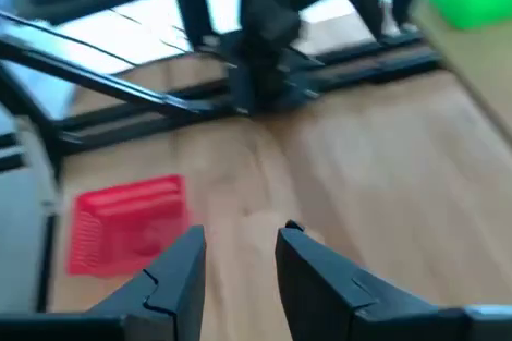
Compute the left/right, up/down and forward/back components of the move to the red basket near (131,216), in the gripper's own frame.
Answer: Left 121 millimetres, then down 169 millimetres, then forward 348 millimetres.
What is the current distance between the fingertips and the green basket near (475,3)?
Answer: Roughly 405 millimetres.
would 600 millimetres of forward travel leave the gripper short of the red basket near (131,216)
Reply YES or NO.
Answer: NO.
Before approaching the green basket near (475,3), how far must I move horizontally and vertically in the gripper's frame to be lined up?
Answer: Right 258 millimetres, then up 96 millimetres.
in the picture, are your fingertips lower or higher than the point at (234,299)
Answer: Higher.
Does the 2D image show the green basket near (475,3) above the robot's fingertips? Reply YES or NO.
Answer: YES.
